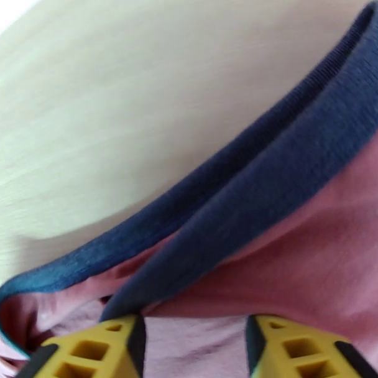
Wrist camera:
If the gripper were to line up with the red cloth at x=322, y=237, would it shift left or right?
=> Right
